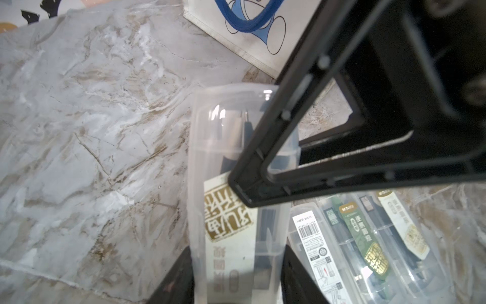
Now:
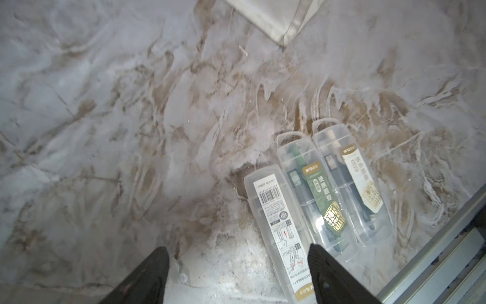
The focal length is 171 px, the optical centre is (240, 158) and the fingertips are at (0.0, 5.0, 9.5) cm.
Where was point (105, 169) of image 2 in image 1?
[168, 197]
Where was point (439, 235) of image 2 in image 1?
out of view
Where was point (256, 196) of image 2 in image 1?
[295, 230]
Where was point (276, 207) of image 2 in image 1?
[315, 243]
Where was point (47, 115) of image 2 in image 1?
[133, 154]
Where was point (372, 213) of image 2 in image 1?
[419, 260]
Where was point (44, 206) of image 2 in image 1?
[120, 224]
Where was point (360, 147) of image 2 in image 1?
[395, 190]
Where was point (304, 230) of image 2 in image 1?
[344, 270]
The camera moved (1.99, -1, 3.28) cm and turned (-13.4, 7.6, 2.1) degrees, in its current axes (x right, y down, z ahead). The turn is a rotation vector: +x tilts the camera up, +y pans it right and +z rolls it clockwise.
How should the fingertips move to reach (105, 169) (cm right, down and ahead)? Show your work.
Match in image 1: (168, 197)
Lens distortion: small
Corrected for the turn = (168, 197) rotated by (13.4, -7.6, -2.1) degrees = (143, 161)
Shift in x = 143 - 105 = 38 px
Pixels from centre = 143 - 240 = -97 px
Depth = (focal length * move right - pixels from centre * move ahead) / shift = (171 * 1.99 - (-97) * 3.28) / 38 = (340.29 - (-318.16)) / 38 = 658.45 / 38 = 17.3 cm
Right of the camera = (x - centre x) * depth / focal length = (105 - 240) * 17.3 / 171 = -13.7 cm
Down from the camera = (y - centre y) * depth / focal length = (169 - 158) * 17.3 / 171 = 1.1 cm
From the fingertips = (right, down, depth) - fingertips = (-13.7, 1.1, 17.3) - (0.0, 5.0, 9.5) = (-13.7, -3.9, 7.8) cm
Between the fingers? no
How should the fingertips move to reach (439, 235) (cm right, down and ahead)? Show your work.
Match in image 1: out of view, so can't triangulate
Depth ≈ 20.6 cm
Right of the camera ≈ 24.2 cm
Down from the camera ≈ 8.7 cm
From the fingertips = (right, down, depth) - fingertips = (24.2, 8.7, 20.6) - (0.0, 5.0, 9.5) = (24.2, 3.7, 11.1) cm
Between the fingers? no
